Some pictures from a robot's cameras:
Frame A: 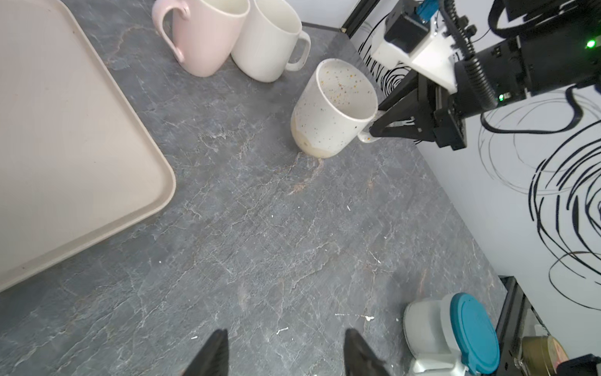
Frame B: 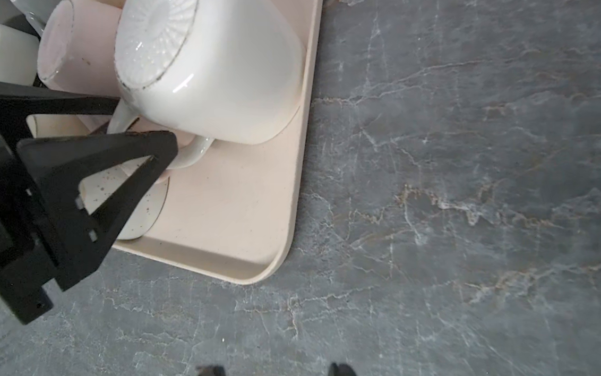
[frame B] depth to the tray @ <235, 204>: 245 millimetres.
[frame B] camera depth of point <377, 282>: 187 millimetres.
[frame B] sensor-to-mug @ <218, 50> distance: 161 millimetres.
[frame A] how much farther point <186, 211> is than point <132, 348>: 70 millimetres.
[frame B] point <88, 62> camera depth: 205 millimetres.
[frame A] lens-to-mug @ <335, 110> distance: 301 millimetres.
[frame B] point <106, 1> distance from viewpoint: 245 millimetres.
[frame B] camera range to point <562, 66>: 159 millimetres.
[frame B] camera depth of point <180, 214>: 276 millimetres.
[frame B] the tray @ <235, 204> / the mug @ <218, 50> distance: 110 millimetres.
